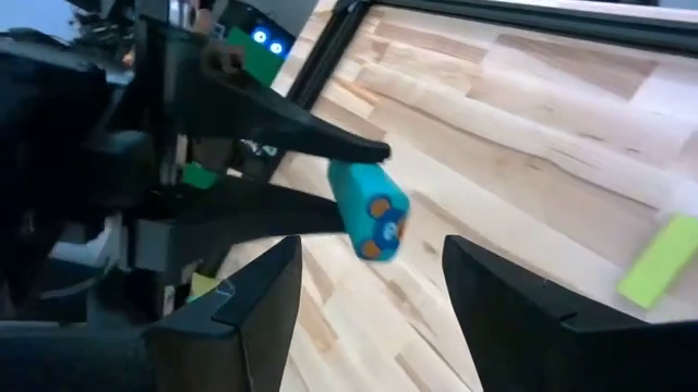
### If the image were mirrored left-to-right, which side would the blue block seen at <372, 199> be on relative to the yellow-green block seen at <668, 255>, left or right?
right

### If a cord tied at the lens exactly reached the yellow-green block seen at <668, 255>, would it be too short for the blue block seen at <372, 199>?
no

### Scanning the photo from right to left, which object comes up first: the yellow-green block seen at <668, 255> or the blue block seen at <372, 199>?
the yellow-green block

